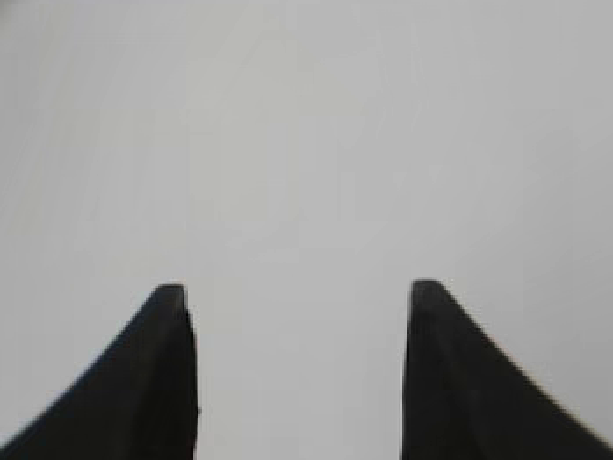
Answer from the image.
**Question:** Based on this photo, what's the distance between the spot at pixel x=28, y=97 and the spot at pixel x=208, y=308? Report lengths in millimetres.
**Answer:** That's roughly 151mm.

**Question:** Guess how far the spot at pixel x=385, y=378 is from the lens. Report lengths in millimetres.
**Answer:** Close to 362mm.

**Question:** Compute the depth of the spot at pixel x=28, y=97 in camera coordinates. Report lengths in millimetres.
**Answer:** Roughly 433mm.

